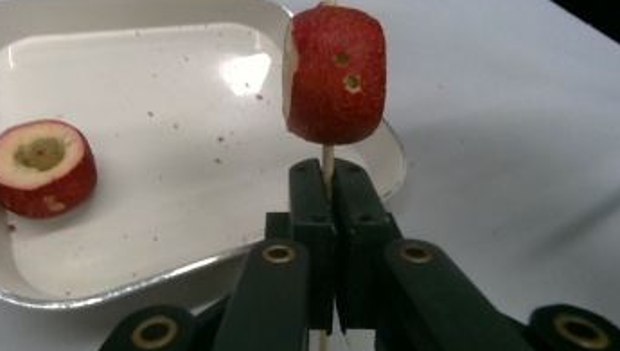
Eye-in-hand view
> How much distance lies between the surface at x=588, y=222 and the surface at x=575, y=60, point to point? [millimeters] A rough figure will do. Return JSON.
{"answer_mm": 186}
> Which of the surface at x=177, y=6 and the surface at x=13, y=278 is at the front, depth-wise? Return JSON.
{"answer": "surface at x=13, y=278"}
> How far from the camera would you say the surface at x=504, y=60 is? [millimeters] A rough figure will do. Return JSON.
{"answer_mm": 287}
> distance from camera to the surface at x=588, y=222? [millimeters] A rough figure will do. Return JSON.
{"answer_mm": 195}
